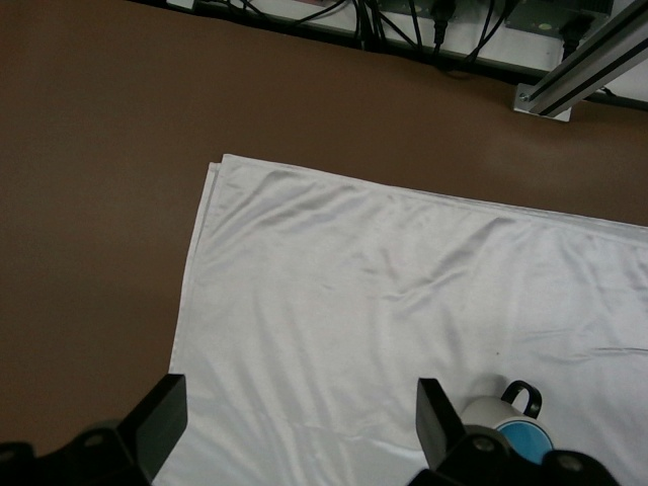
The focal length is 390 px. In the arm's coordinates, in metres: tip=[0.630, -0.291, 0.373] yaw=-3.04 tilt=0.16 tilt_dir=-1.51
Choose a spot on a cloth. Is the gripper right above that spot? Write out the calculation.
Cloth: pixel (336, 289)
Where the gripper would land: (319, 313)
Offset right in the image ≈ 0.024 m
Offset up in the image ≈ 0.033 m
Image right, in the arm's axes = (cos(yaw), sin(yaw)) = (cos(-3.04), sin(-3.04)) = (-0.995, -0.101)
Image up, in the arm's axes = (-sin(yaw), cos(yaw)) = (0.101, -0.995)
Move = offset right * image right + offset up * image up = 0.024 * (-0.995, -0.101) + 0.033 * (0.101, -0.995) = (-0.021, -0.035) m
Goal = tip + move = (0.630, -0.291) + (-0.021, -0.035) = (0.609, -0.326) m
Distance to move = sqrt((-0.021)^2 + (-0.035)^2) = 0.041 m
Lined up (within 0.02 m)? 0.041 >= 0.02, so no
